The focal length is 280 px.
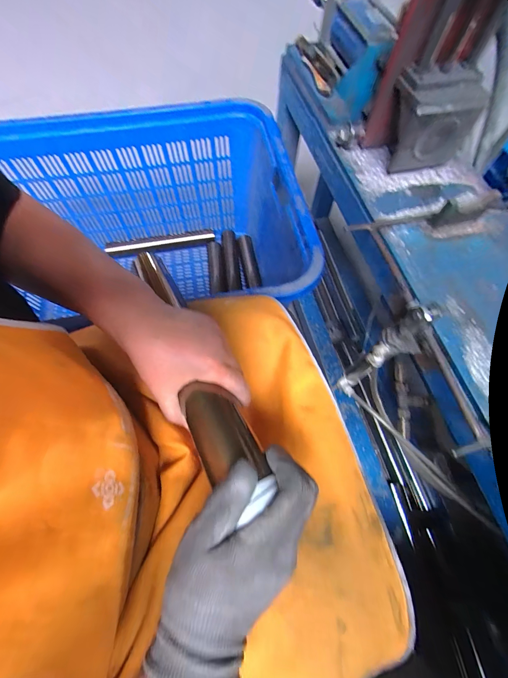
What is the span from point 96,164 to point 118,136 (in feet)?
0.328

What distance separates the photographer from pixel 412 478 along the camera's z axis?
2.167 feet

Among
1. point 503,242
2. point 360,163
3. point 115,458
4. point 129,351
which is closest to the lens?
point 115,458

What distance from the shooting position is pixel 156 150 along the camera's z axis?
0.740 meters

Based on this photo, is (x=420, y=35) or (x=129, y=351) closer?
(x=129, y=351)

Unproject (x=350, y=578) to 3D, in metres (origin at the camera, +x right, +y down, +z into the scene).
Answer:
(0.078, 0.194, 0.227)

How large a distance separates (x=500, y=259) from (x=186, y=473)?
0.487 metres

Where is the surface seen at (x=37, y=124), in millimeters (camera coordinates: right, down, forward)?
(-529, -525, 682)

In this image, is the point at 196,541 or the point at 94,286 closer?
the point at 196,541

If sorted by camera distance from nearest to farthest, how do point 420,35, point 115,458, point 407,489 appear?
point 115,458 < point 420,35 < point 407,489

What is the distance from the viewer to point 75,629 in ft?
0.519

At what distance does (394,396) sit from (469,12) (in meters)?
0.607

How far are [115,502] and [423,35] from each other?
58.5 cm

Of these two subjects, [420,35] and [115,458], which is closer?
[115,458]

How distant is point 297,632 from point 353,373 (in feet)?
1.157

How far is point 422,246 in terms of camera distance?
14.77 inches

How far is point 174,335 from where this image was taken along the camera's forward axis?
255 mm

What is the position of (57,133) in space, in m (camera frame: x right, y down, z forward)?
(-0.482, -0.506, 0.686)

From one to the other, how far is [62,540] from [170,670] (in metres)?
0.099

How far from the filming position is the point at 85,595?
0.170 m

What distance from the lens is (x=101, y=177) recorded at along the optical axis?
0.778 meters

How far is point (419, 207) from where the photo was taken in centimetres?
40.1

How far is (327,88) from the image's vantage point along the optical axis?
18.73 inches
